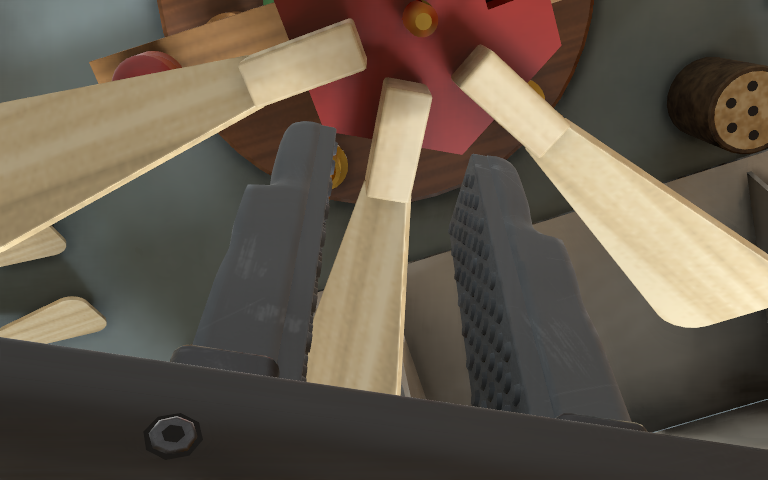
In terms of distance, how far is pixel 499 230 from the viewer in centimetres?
12.3

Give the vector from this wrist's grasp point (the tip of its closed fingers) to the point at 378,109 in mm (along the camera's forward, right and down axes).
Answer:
(33, -4, -22)

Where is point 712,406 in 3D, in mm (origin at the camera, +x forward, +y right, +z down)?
(513, 245, 124)

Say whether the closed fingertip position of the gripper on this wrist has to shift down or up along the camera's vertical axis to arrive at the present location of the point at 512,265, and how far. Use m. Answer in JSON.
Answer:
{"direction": "down", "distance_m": 0.018}

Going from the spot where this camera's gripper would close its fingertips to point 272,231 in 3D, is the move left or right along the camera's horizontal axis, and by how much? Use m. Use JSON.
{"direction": "left", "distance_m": 0.020}

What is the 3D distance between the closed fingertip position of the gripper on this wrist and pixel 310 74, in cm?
3.9

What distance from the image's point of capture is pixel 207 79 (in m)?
0.177

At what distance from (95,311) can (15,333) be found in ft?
0.166

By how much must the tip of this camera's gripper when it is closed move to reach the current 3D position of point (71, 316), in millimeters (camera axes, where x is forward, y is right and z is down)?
(285, -201, 62)

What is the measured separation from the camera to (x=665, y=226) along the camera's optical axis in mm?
195

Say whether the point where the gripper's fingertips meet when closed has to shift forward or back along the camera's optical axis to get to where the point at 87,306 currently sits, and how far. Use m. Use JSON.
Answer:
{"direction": "forward", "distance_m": 0.281}

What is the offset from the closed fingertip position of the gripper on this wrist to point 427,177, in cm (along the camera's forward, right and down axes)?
(27.4, 2.4, -2.5)

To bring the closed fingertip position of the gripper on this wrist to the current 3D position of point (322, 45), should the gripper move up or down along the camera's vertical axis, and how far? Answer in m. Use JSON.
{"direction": "up", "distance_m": 0.034}

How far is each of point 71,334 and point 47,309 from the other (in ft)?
0.108

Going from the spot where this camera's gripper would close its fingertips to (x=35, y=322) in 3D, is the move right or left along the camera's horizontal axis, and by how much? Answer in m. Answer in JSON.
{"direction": "left", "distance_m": 0.221}

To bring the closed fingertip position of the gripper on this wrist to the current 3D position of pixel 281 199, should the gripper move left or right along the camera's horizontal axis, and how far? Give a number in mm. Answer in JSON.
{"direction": "left", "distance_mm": 20}

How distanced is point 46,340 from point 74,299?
0.157 feet

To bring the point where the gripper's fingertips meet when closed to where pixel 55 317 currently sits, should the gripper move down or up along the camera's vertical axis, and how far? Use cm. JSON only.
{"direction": "down", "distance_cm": 6.2}

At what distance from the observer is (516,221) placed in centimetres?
12.6

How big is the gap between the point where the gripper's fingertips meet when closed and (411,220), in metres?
0.304
